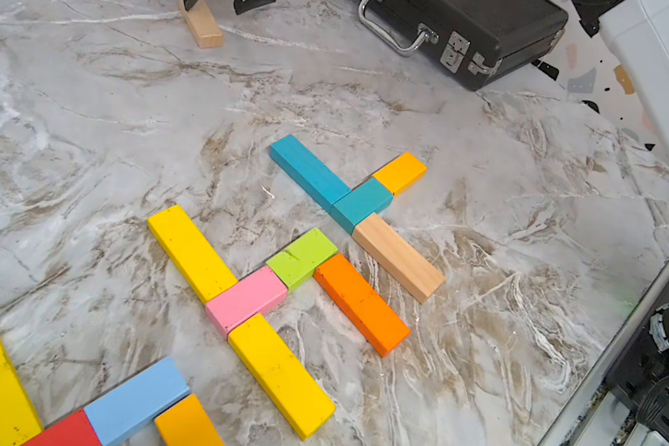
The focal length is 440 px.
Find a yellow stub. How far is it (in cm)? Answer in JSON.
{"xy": [259, 346], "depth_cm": 32.3}
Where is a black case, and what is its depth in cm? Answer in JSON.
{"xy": [497, 26], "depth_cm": 55.1}
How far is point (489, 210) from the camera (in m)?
0.47
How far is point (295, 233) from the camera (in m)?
0.40
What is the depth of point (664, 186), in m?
0.56
